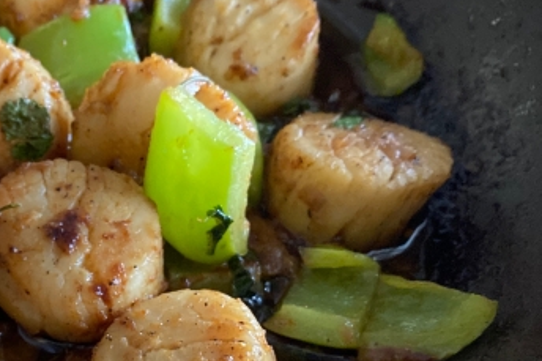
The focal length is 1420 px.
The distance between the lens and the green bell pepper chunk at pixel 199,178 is 29 centimetres.
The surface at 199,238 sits 30 centimetres from the camera.
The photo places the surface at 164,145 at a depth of 29 centimetres.
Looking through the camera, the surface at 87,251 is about 29 centimetres away.
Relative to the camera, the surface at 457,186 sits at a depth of 32 centimetres.
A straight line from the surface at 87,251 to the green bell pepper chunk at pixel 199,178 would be 3 centimetres long.
